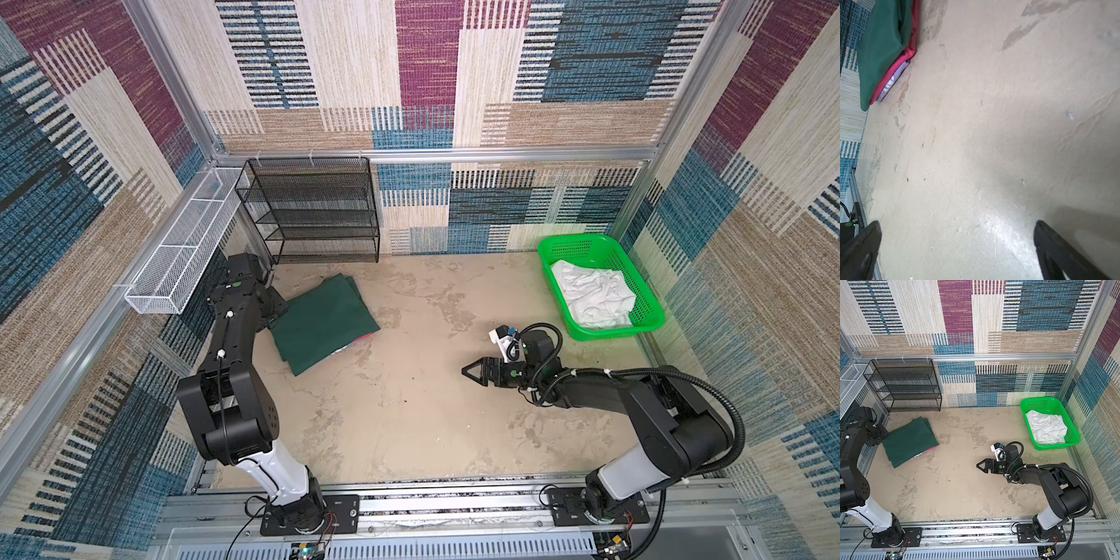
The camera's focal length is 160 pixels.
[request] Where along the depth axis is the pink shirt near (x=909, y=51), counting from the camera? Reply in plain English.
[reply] The pink shirt near (x=909, y=51) sits 30.5 centimetres from the camera.
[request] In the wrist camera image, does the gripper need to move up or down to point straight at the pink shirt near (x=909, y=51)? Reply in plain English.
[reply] To point right at the pink shirt near (x=909, y=51), the image-frame shift for the gripper is up.
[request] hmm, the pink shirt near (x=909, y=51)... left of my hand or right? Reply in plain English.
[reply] Relative to the end effector, the pink shirt near (x=909, y=51) falls on the left.
